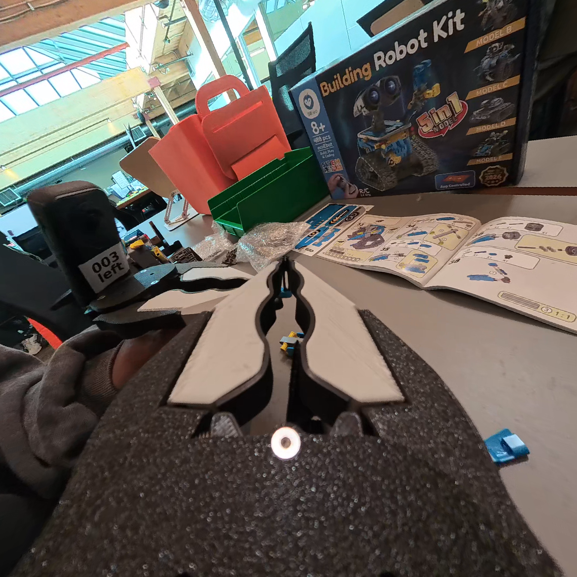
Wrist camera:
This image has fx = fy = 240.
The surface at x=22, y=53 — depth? That's 391.2 cm.
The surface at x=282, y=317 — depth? That's 32.7 cm.
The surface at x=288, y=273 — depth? That's 13.4 cm.
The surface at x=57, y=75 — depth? That's 428.6 cm.
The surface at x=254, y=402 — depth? That's 7.2 cm.
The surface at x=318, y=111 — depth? That's 42.6 cm.
